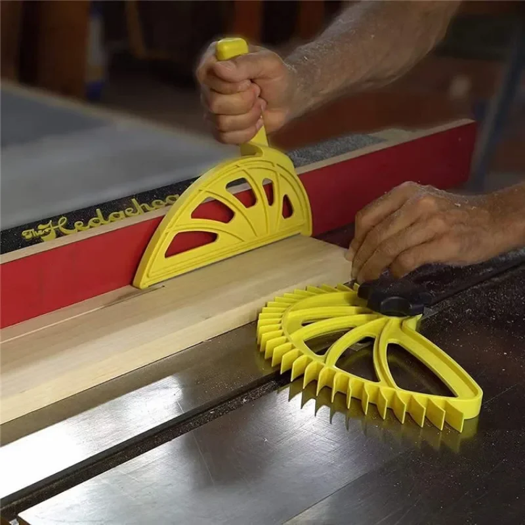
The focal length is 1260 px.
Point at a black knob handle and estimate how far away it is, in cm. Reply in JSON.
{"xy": [394, 296], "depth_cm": 126.2}
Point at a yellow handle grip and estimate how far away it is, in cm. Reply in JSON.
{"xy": [231, 52], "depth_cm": 136.4}
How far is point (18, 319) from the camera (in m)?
1.244
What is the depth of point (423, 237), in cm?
128.9
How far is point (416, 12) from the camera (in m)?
1.717
